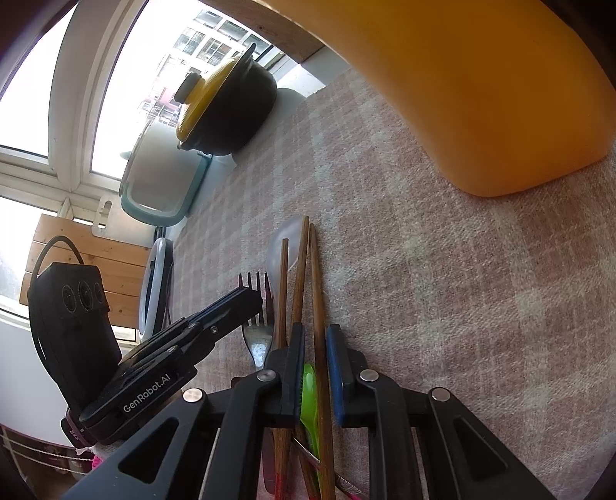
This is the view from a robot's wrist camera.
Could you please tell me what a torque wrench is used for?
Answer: Tightening bolts to a set torque
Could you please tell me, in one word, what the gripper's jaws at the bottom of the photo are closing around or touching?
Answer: Chopstick
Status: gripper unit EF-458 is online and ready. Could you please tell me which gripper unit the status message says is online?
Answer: EF-458
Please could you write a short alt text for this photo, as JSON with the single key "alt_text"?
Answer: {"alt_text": "A black gripper reaching towards utensils on a checked cloth, with a lidded pot and windows behind"}
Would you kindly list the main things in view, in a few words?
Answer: Chopsticks, fork, green utensil, pot, plastic container, orange object, cloth, windows
Compute the depth difference, the spot at pixel (312, 285) minus the spot at pixel (472, 336). Use meters.
Answer: 0.061
